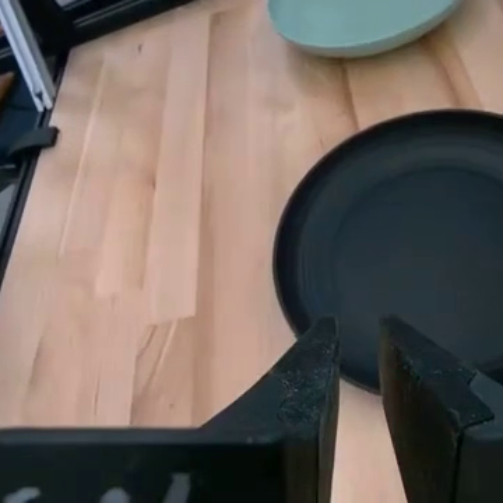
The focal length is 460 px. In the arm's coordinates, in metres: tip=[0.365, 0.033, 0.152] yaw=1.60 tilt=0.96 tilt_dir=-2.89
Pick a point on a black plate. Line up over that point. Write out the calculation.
Black plate: at (449, 239)
Spot straight below the gripper: (429, 445)
Error right in the picture ~ 0.028 m
Error up in the picture ~ 0.118 m
Picture right, in the arm's axes = (cos(yaw), sin(yaw)) = (cos(1.60), sin(1.60)) = (-0.029, 1.000)
Picture up, in the arm's axes = (-sin(yaw), cos(yaw)) = (-1.000, -0.029)
Move = error right * picture right + error up * picture up = 0.028 * (-0.029, 1.000) + 0.118 * (-1.000, -0.029) = (-0.119, 0.025) m
Target = tip + move = (0.365, 0.033) + (-0.119, 0.025) = (0.246, 0.058) m
Length of the move = sqrt((-0.119)**2 + 0.025**2) = 0.122 m
Already lined up (within 0.02 m)? 0.122 >= 0.02, so no
